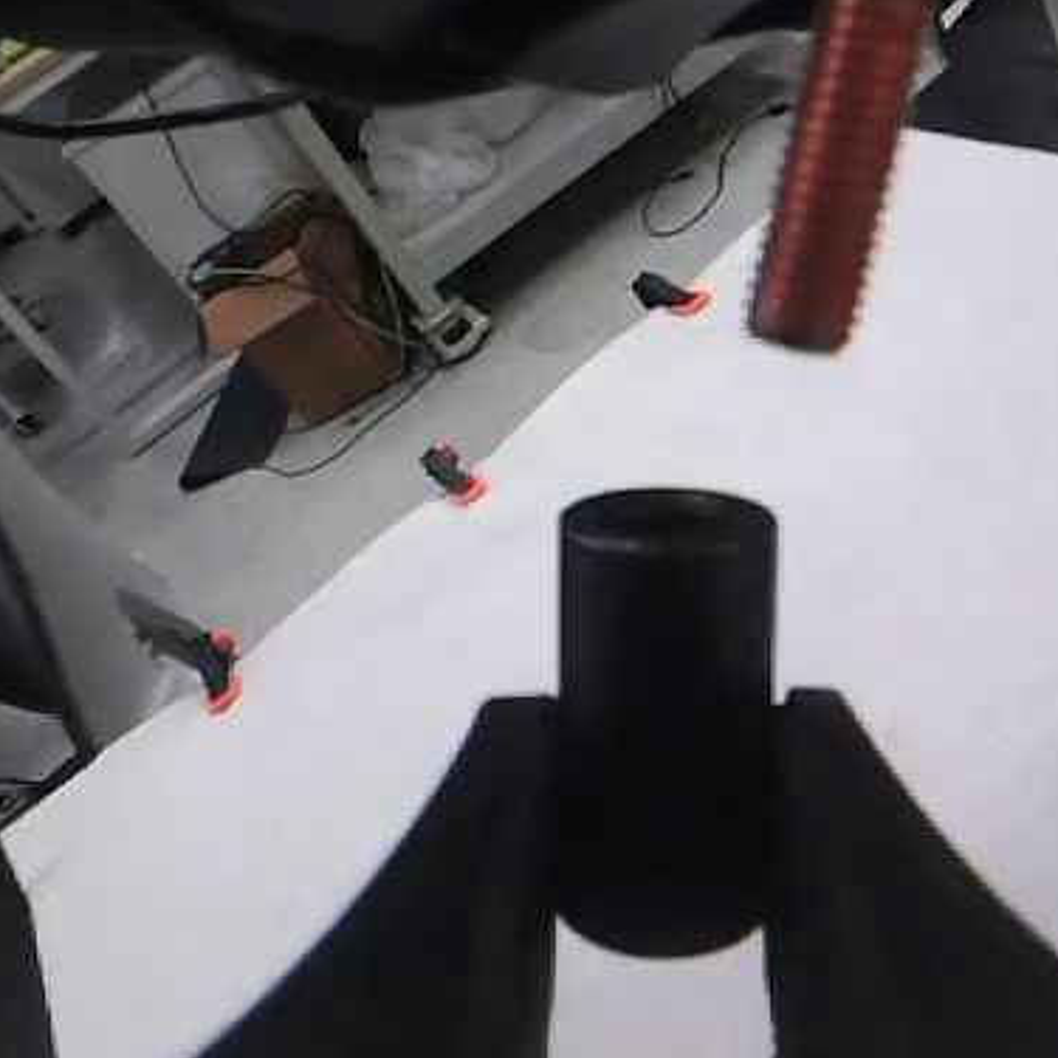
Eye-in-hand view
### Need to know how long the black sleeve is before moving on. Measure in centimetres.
3.7 cm

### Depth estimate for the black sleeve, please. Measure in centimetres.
10.7 cm

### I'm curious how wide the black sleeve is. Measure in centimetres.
1.7 cm

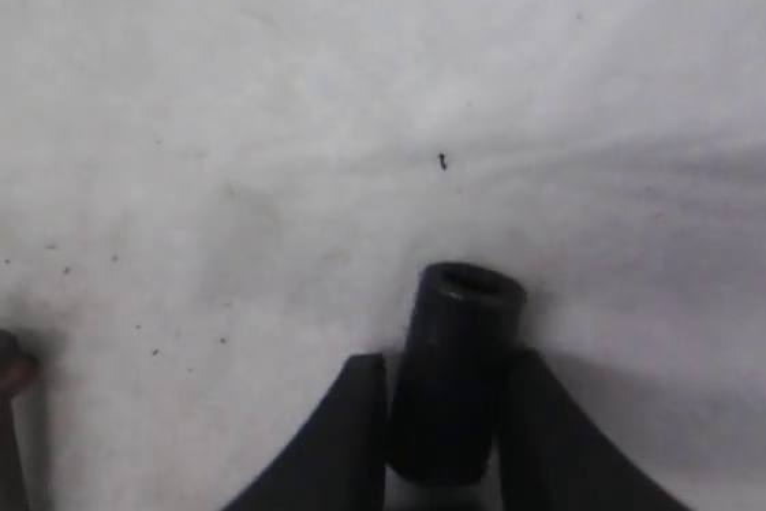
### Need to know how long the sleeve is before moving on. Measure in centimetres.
3.6 cm

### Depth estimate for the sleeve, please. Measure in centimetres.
10.4 cm

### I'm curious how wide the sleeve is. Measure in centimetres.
1.6 cm

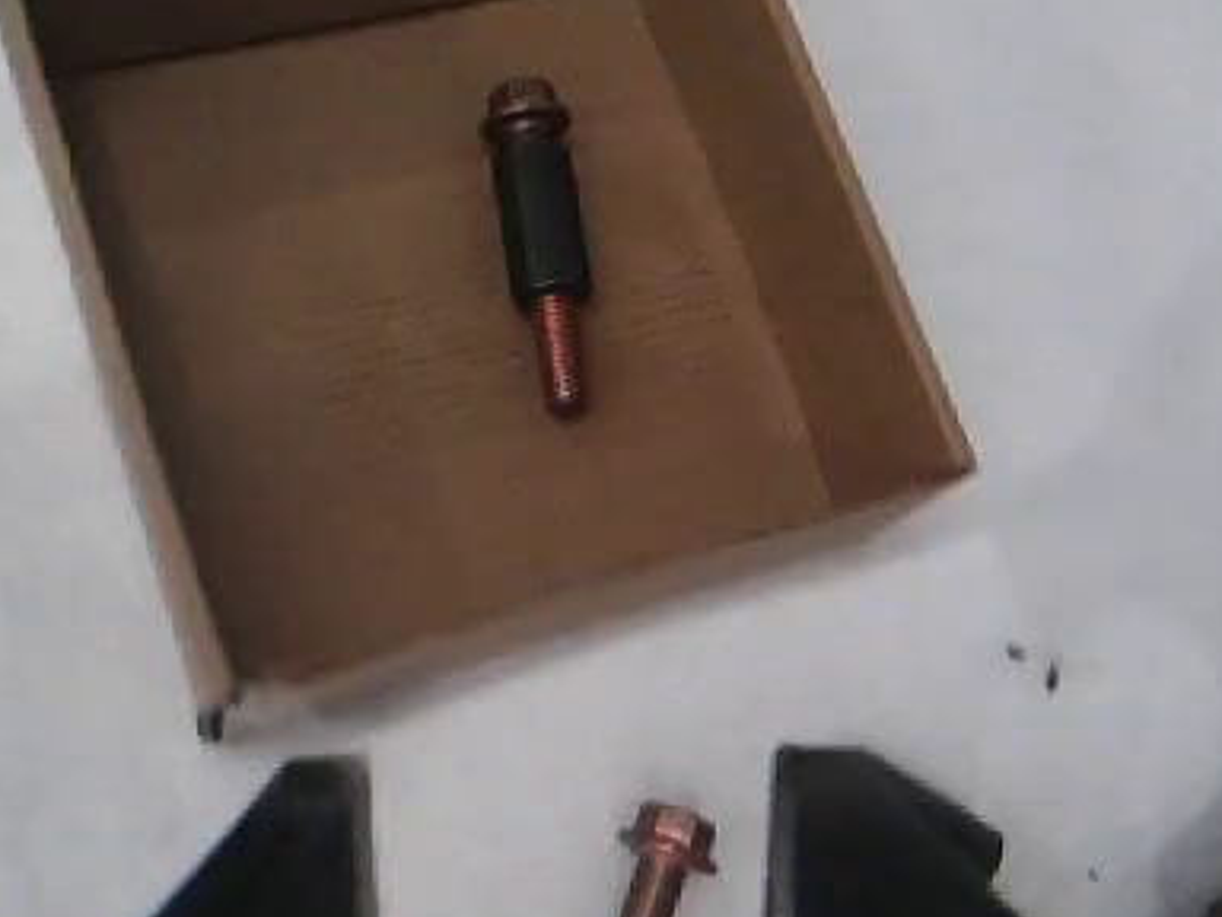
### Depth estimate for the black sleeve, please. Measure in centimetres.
33.4 cm

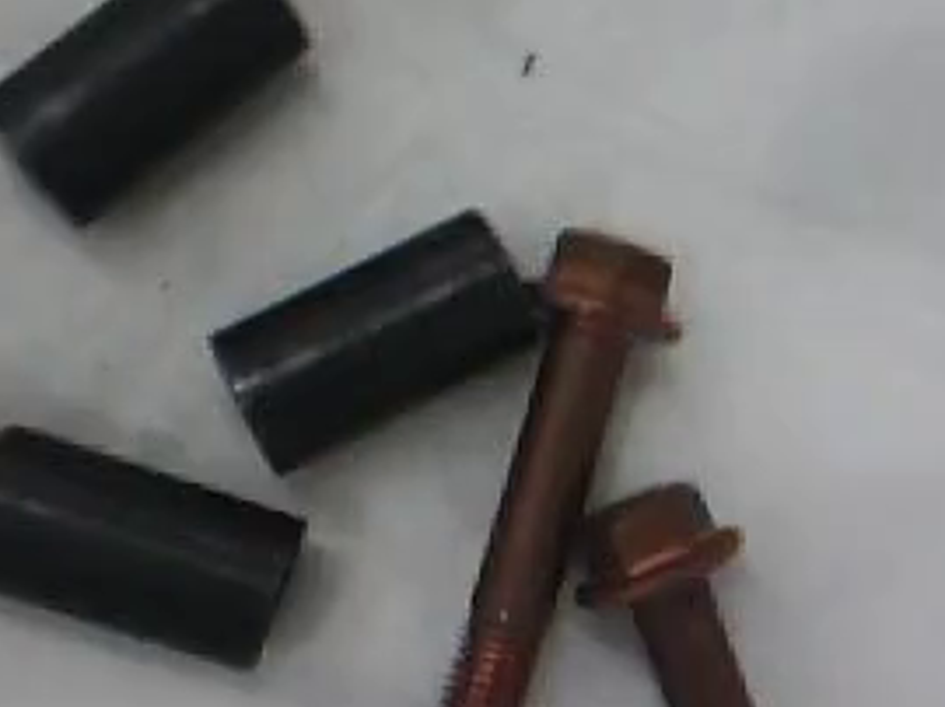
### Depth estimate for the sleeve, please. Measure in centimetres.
19.0 cm

